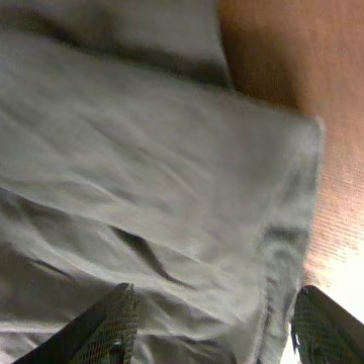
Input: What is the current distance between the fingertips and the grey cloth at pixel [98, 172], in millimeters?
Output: 118 mm
